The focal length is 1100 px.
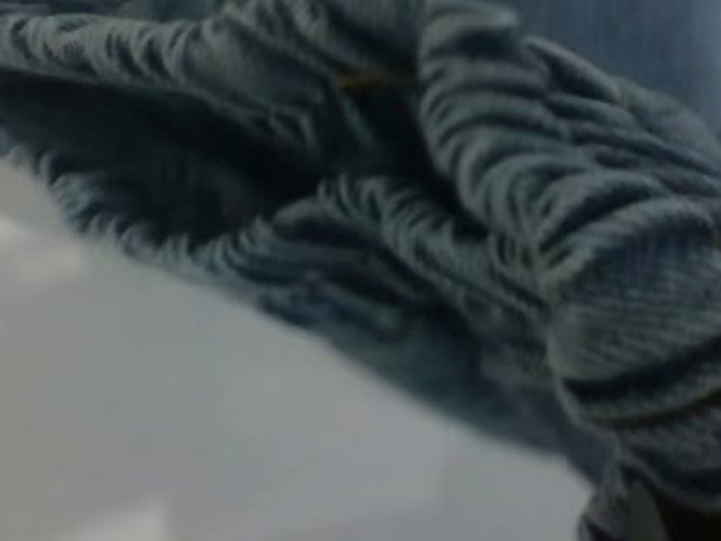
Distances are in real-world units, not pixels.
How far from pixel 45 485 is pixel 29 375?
0.089 feet

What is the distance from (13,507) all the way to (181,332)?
0.057m

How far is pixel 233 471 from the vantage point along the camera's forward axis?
28.3cm

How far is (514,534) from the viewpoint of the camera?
12.77 inches

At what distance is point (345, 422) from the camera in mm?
296

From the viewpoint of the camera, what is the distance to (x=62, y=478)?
264 mm

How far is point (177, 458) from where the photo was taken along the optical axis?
0.905 ft

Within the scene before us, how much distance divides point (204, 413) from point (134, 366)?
0.022 meters

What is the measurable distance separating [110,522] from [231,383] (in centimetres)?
4.5

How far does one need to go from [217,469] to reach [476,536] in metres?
0.084

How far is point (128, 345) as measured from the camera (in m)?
0.268

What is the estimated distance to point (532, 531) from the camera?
0.327 m

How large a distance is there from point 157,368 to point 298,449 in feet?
0.147

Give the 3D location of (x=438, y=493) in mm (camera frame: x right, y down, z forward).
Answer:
(22, 63, 311)

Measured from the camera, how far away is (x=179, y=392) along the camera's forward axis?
27.5 cm

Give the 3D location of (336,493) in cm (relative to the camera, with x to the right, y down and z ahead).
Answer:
(-0.7, 6.0, 29.7)

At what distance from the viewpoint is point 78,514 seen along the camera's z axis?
0.266 meters

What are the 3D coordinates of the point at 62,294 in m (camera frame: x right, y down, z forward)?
(-0.071, 0.006, 0.261)
